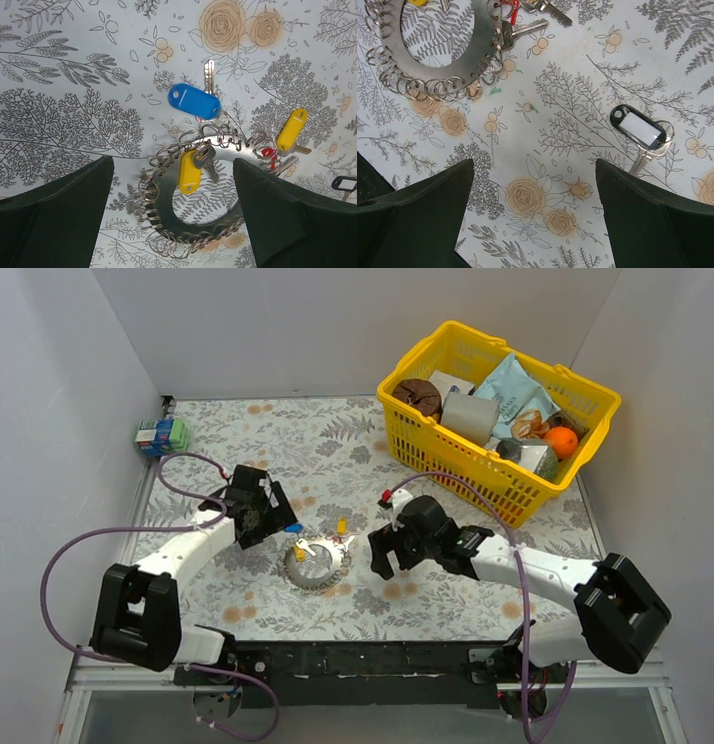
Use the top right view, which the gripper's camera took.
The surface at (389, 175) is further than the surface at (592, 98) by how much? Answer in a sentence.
The surface at (389, 175) sits 2.6 in further back.
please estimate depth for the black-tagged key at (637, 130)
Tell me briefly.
About 7.1 in.
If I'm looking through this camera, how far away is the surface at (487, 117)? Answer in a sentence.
That's 8.5 in.
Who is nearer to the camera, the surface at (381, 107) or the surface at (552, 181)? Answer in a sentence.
The surface at (552, 181) is the nearer one.
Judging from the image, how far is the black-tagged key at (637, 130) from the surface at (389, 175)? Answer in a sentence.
My estimate is 10.7 in.
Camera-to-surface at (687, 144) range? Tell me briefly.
Roughly 6.9 in from the viewpoint.
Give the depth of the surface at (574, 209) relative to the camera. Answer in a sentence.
That's 8.1 in.
